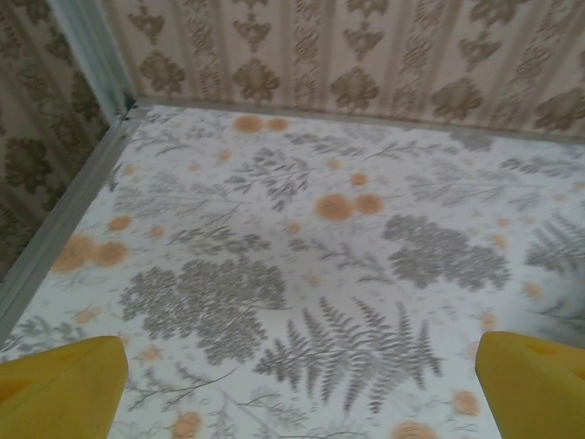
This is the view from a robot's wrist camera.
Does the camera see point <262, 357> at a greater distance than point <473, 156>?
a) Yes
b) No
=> b
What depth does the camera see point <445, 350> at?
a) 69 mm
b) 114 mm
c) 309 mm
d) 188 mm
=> c
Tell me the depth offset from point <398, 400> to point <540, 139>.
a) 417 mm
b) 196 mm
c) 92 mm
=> b
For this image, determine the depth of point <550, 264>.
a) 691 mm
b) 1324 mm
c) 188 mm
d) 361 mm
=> d
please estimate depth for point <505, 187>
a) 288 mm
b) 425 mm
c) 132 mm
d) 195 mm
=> b
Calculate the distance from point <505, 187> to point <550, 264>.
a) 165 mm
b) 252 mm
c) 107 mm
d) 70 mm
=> c
